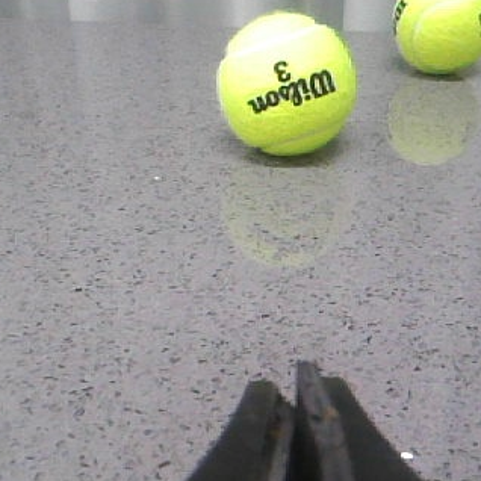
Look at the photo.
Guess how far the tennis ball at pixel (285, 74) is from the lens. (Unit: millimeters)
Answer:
343 mm.
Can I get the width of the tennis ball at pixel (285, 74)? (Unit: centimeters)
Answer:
Maybe 6.5 cm.
